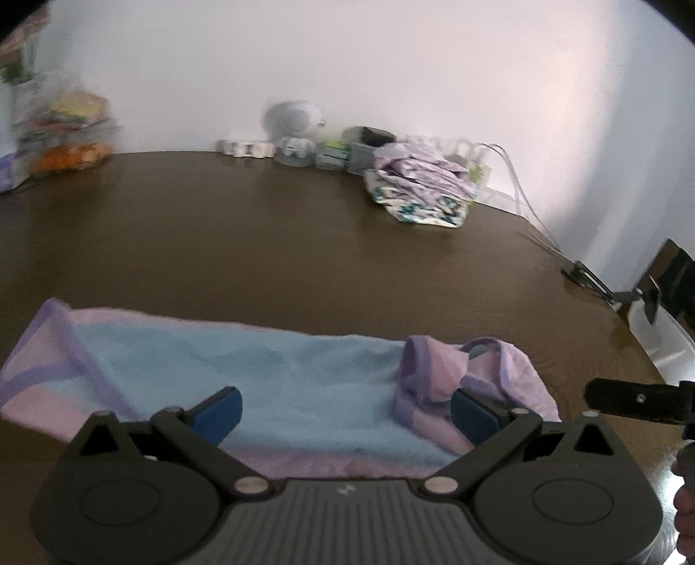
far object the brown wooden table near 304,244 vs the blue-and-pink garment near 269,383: brown wooden table
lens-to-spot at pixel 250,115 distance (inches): 22.2
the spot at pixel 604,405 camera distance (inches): 6.6
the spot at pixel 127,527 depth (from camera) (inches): 1.5
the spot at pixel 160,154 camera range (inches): 21.5
